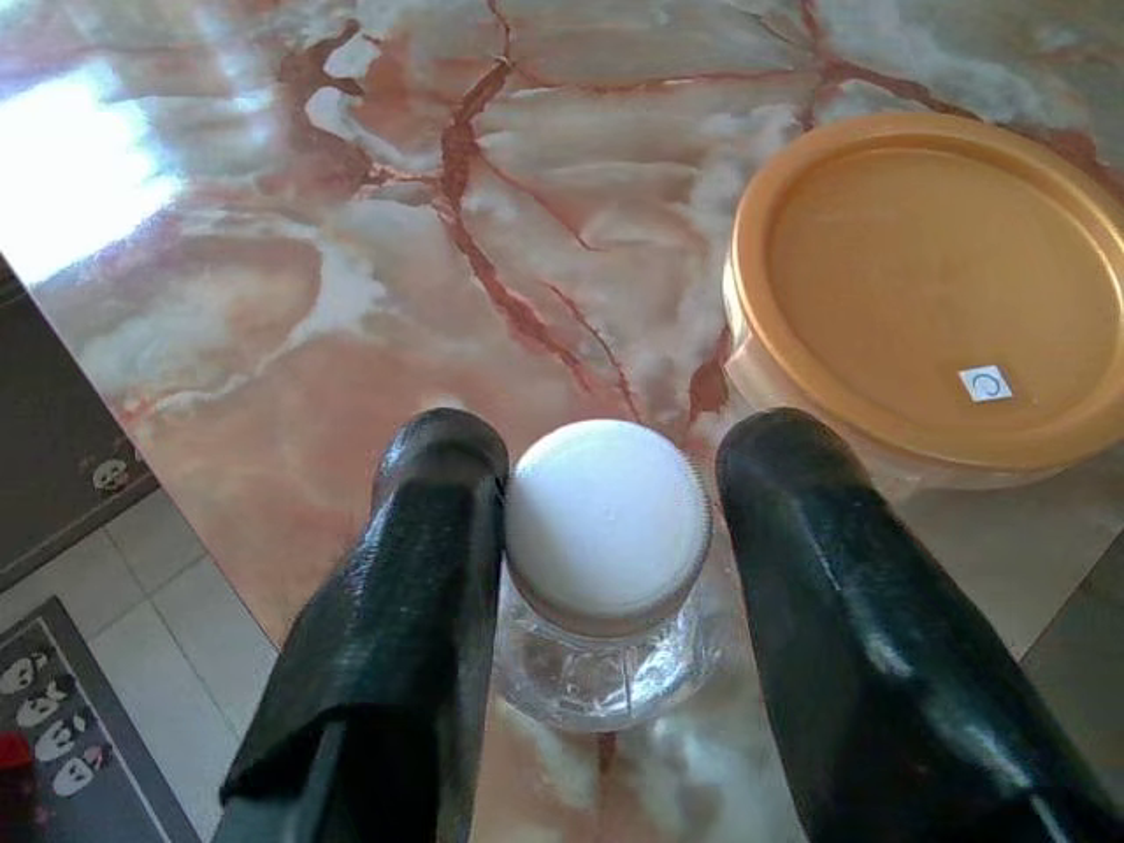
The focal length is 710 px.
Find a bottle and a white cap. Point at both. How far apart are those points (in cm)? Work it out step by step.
Bottle: pixel (606, 627), depth ≈ 9.3 cm
White cap: pixel (606, 513), depth ≈ 9.6 cm
Difference across the image ≈ 1.5 cm
Depth difference = 9.6 - 9.3 = 0.3 cm
Total distance = sqrt(difference across the image^2 + depth difference^2) = sqrt(1.5^2 + 0.3^2) = 1.5 cm
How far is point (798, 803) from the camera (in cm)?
7.8
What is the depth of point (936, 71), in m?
0.313
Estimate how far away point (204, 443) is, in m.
0.227
